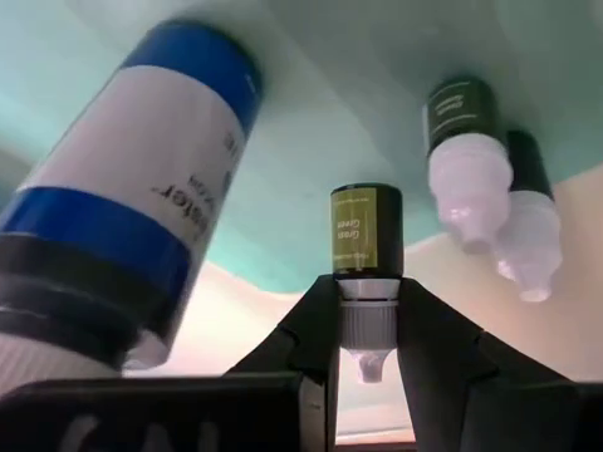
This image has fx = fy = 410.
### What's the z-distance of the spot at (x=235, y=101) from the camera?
95 millimeters.

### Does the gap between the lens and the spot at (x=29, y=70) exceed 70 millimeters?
Yes.

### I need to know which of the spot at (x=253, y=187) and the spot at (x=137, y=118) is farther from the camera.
The spot at (x=253, y=187).

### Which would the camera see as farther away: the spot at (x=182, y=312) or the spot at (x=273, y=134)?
The spot at (x=273, y=134).

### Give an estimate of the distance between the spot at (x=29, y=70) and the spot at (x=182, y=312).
99 millimeters.

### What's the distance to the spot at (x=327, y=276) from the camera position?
105 millimeters.

